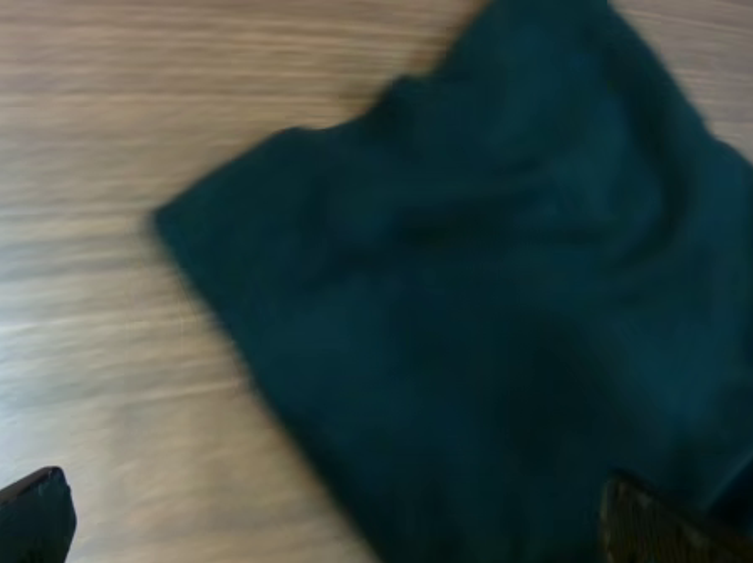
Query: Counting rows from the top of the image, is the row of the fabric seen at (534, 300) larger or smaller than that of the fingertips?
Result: The row number is smaller for the fabric seen at (534, 300).
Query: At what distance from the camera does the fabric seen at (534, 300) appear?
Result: Its depth is about 239 millimeters.
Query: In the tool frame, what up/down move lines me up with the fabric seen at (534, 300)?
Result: Move the gripper 32 millimeters down.
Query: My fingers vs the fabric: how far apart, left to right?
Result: Looks like 86 millimeters to the right.
